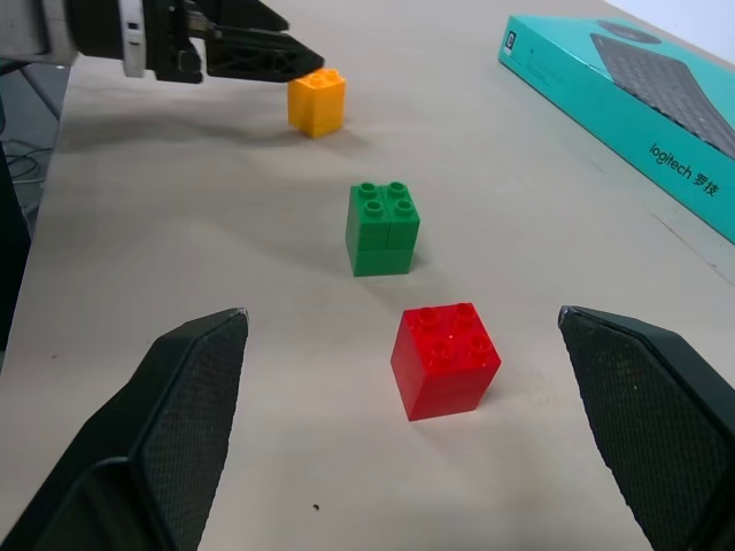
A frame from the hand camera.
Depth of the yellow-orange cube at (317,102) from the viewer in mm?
307
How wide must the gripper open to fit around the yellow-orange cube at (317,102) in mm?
41
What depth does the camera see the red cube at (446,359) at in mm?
158
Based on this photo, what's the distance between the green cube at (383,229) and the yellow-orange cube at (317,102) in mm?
138
